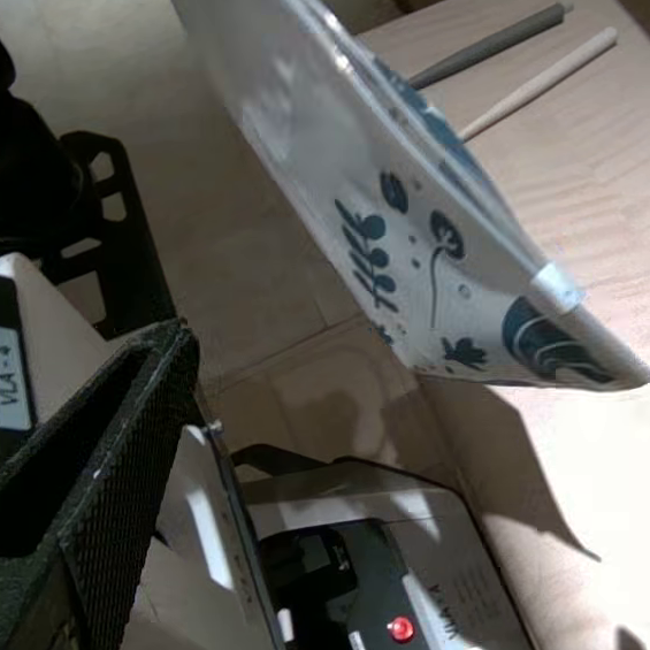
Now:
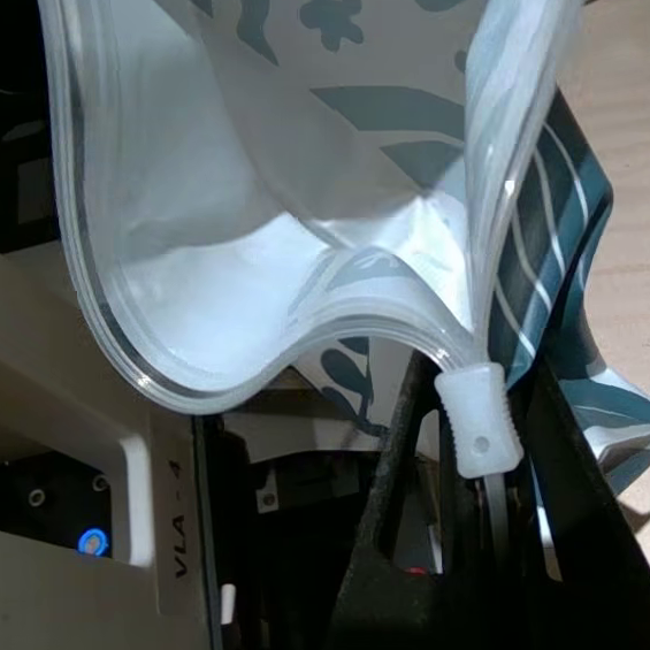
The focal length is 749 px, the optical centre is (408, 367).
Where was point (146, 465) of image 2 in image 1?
[210, 515]
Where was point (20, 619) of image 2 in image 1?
[184, 606]
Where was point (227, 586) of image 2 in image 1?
[282, 611]
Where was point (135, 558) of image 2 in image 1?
[218, 586]
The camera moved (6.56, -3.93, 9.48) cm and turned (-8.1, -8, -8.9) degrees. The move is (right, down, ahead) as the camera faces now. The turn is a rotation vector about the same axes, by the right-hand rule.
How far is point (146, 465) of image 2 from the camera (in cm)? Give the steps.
Same point in image 1: (210, 515)
Lens distortion: small
With the camera's turn undone = (210, 515) rotated by (8.1, 8, 8.9) degrees = (309, 382)
Parallax in x = 309 − 146 = 163 px
Pixels from centre = 309 − 408 = -99 px
Depth = (focal length × move right − pixels from centre × move ahead) ÷ parallax = (749 × 6.56 − (-99) × 9.48) ÷ 163 = (4913.44 − (-938.52)) ÷ 163 = 5851.96 ÷ 163 = 35.9 cm
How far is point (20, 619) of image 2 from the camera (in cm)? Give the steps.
Same point in image 1: (184, 606)
Lens distortion: small
With the camera's turn undone = (184, 606) rotated by (8.1, 8, 8.9) degrees = (275, 461)
Parallax in x = 275 − 20 = 255 px
Pixels from centre = 275 − 408 = -133 px
Depth = (focal length × move right − pixels from centre × move ahead) ÷ parallax = (749 × 6.56 − (-133) × 9.48) ÷ 255 = (4913.44 − (-1260.84)) ÷ 255 = 6174.28 ÷ 255 = 24.2 cm
